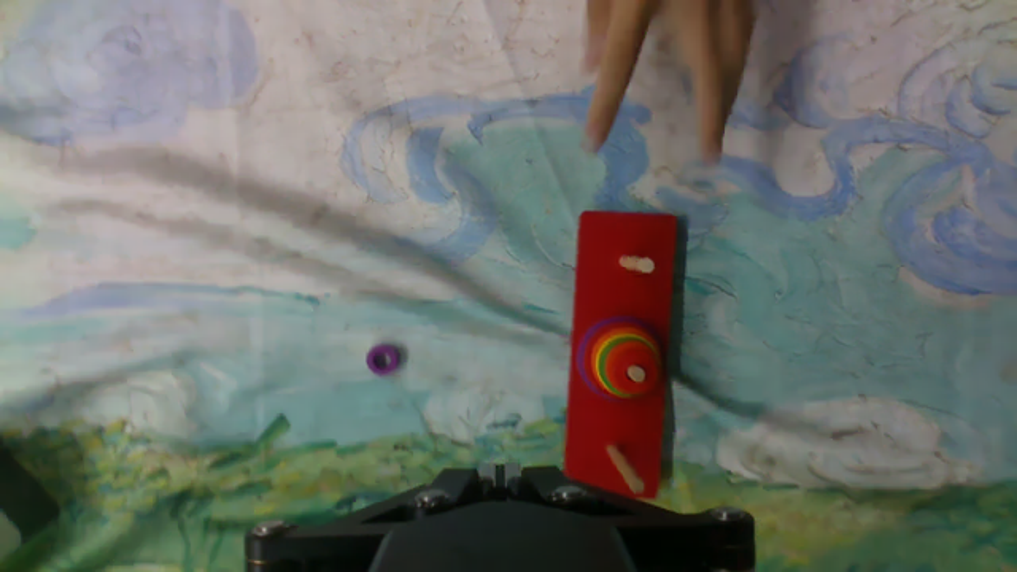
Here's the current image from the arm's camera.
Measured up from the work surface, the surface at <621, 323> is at 19 mm.
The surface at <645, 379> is 48 mm above the work surface.
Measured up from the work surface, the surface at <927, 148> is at 0 mm.
